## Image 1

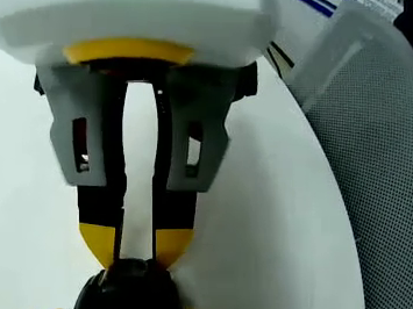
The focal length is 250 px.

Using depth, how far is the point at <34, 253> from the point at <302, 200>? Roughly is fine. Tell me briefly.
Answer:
Somewhere around 234 millimeters.
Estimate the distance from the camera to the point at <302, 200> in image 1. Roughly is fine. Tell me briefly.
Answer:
That's 220 millimeters.
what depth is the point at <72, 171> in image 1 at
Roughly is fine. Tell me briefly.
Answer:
About 106 millimeters.
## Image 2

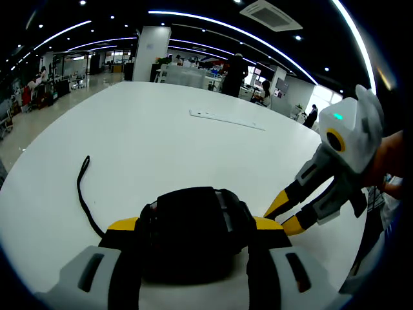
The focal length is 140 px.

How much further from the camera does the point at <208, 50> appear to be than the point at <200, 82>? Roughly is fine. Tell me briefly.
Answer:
It's 3538 millimeters deeper.
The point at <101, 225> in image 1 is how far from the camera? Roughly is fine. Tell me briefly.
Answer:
115 millimeters or so.
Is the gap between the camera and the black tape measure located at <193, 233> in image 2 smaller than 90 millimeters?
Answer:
yes
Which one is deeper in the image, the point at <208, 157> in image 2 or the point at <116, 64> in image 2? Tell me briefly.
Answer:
The point at <116, 64> in image 2 is further away.
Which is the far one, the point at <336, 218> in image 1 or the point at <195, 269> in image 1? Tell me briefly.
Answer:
It's the point at <336, 218> in image 1.
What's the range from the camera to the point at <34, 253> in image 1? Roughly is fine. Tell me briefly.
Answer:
The depth is 134 millimeters.
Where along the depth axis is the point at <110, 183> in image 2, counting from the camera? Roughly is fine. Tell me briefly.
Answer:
That's 153 millimeters.
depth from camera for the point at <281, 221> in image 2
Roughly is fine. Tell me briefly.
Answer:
167 millimeters, roughly.
